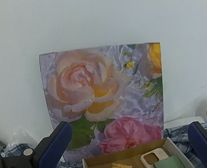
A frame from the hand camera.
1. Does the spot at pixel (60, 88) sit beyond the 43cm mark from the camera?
No.
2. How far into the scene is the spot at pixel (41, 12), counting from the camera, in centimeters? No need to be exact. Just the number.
27
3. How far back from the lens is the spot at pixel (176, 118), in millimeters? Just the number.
467
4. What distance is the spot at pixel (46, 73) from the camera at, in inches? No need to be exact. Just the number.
12
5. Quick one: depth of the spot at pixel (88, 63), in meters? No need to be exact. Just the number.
0.31
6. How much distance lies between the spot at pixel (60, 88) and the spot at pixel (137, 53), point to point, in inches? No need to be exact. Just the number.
8
